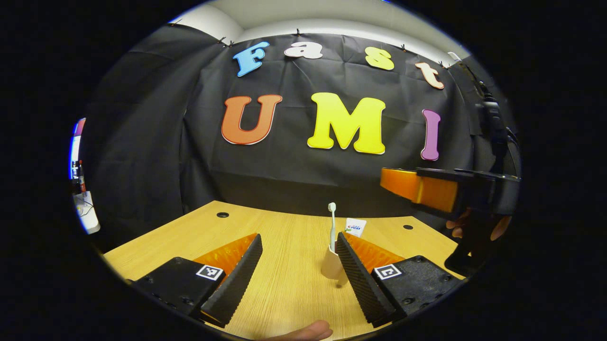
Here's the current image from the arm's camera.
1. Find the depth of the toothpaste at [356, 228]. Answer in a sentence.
Seen from the camera, the toothpaste at [356, 228] lies at a depth of 31.0 cm.
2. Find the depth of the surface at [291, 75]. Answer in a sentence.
Seen from the camera, the surface at [291, 75] lies at a depth of 59.1 cm.
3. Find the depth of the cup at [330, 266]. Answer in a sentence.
Seen from the camera, the cup at [330, 266] lies at a depth of 26.1 cm.
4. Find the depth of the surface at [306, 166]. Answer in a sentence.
Seen from the camera, the surface at [306, 166] lies at a depth of 60.0 cm.
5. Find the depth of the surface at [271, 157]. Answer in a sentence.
Seen from the camera, the surface at [271, 157] lies at a depth of 60.8 cm.
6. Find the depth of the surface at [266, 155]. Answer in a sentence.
Seen from the camera, the surface at [266, 155] lies at a depth of 60.8 cm.
